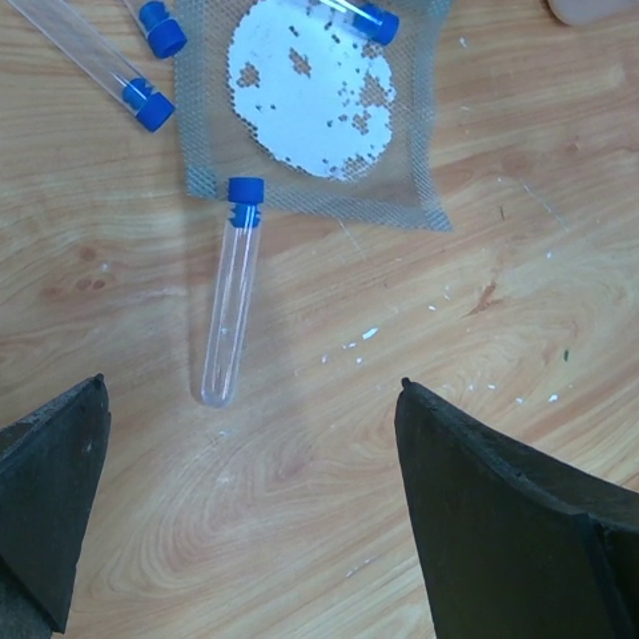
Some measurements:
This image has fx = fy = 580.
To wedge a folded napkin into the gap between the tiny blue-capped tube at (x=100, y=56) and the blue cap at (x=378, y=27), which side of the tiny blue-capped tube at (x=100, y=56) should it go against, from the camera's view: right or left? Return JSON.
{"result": "right"}

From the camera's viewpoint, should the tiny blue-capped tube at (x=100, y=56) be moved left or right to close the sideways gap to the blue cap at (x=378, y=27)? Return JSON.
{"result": "right"}

